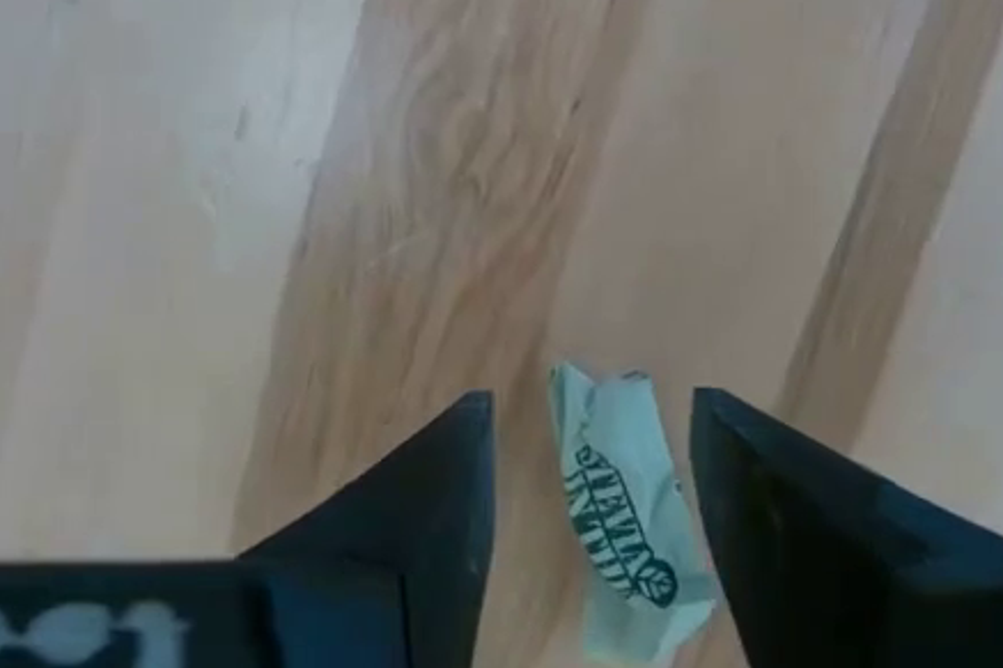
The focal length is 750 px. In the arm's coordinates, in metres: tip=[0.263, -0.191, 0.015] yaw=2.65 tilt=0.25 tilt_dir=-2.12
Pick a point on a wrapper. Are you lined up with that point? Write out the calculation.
Wrapper: at (623, 517)
Going straight down, the gripper lands at: (590, 394)
Gap right in the picture ≈ 0.006 m
Gap up in the picture ≈ -0.021 m
Picture right, in the arm's axes = (cos(yaw), sin(yaw)) = (cos(2.65), sin(2.65)) = (-0.882, 0.472)
Picture up, in the arm's axes = (-sin(yaw), cos(yaw)) = (-0.472, -0.882)
Move = gap right × picture right + gap up × picture up = 0.006 × (-0.882, 0.472) + (-0.021) × (-0.472, -0.882) = (0.005, 0.021) m
Target = tip + move = (0.263, -0.191) + (0.005, 0.021) = (0.268, -0.170) m
Distance to move = √(0.005² + 0.021²) = 0.022 m
Lined up (within 0.02 m)? 0.022 ≥ 0.02, so no
